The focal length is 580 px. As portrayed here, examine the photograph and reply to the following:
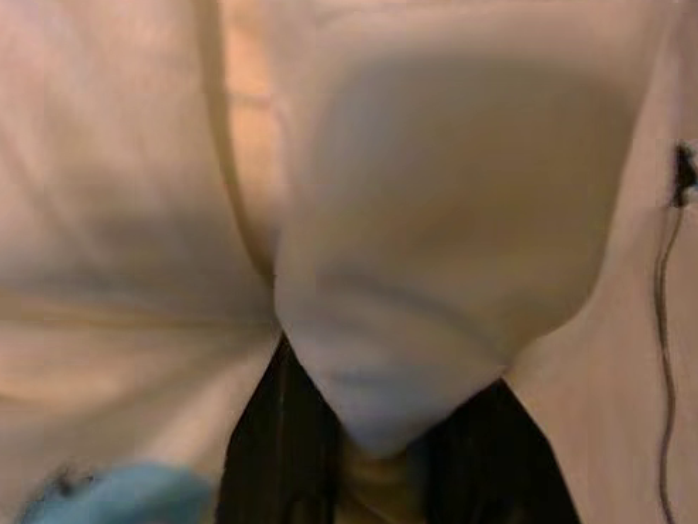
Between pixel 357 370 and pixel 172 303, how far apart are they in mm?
38

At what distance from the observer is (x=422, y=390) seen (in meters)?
0.077

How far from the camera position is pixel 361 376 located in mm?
74

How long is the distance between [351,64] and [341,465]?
0.052 m

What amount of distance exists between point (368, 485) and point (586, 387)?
503mm

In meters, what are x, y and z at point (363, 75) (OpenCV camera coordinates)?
(0.002, -0.025, 0.076)

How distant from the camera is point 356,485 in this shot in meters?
0.074

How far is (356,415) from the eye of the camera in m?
0.072

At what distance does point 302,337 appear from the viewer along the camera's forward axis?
0.073m

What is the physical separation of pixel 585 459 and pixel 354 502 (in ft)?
1.629

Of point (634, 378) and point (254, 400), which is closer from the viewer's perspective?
point (254, 400)

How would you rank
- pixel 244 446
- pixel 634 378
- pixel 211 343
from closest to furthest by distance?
1. pixel 244 446
2. pixel 211 343
3. pixel 634 378

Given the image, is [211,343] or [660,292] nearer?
[211,343]

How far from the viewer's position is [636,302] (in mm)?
554

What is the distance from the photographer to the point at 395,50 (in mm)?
75

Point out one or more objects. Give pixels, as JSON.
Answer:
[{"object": "thin black cord", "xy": [666, 339]}]

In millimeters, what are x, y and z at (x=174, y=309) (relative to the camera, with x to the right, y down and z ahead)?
(-30, 8, 95)

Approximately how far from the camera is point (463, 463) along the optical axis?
0.072m
